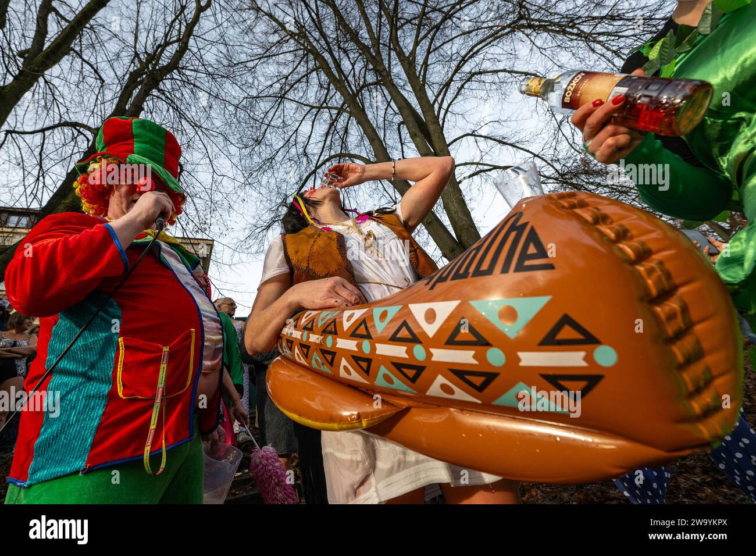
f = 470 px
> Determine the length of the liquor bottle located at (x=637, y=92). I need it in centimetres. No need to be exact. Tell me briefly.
I'd say 27 cm.
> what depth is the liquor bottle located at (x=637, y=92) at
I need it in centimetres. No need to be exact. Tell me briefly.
That's 67 cm.
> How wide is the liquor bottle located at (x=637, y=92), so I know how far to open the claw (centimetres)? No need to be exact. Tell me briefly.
Roughly 7 cm.
